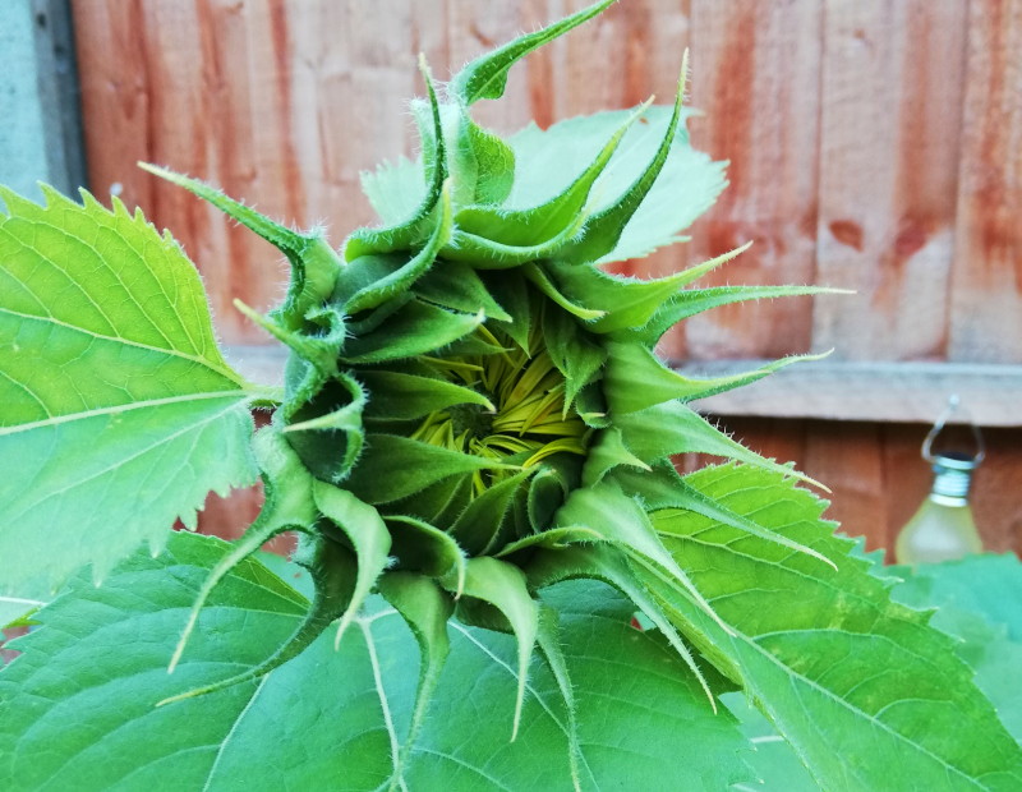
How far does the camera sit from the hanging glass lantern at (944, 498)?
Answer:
~1036 mm
